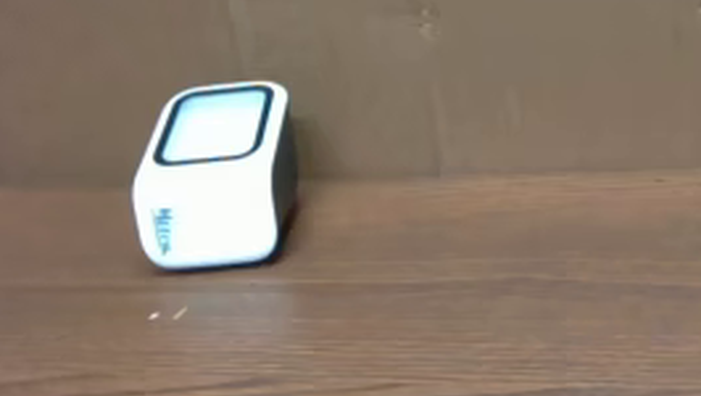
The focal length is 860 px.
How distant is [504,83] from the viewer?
60.8 centimetres

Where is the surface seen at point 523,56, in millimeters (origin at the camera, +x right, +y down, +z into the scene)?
(123, -100, 596)

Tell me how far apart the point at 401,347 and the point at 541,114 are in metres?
0.24

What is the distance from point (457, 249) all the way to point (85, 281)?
245 mm

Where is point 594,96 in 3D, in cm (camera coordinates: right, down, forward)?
(17.3, -7.2, 58.9)

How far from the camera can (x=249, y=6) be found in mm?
651

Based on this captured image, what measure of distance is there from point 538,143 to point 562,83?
0.164ft

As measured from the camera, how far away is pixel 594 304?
454mm

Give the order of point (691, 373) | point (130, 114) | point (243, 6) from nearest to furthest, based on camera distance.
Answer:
point (691, 373) < point (243, 6) < point (130, 114)

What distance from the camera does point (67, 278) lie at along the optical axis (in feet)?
1.96

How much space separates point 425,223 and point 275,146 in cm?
11.2

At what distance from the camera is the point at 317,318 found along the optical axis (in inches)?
19.41

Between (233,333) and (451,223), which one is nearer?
(233,333)

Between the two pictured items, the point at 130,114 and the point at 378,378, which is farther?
the point at 130,114

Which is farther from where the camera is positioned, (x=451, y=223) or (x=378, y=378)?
(x=451, y=223)

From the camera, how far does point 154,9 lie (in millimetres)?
680

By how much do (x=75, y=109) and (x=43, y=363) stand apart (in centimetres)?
30.1

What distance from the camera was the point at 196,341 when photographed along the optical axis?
0.49m

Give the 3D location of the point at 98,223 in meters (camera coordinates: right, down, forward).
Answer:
(-0.185, 0.019, 0.676)

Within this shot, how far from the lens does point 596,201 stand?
56.6 cm

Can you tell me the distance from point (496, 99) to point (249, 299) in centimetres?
23.0

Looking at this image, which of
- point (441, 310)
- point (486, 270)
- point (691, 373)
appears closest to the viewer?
point (691, 373)

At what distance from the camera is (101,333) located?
1.712ft
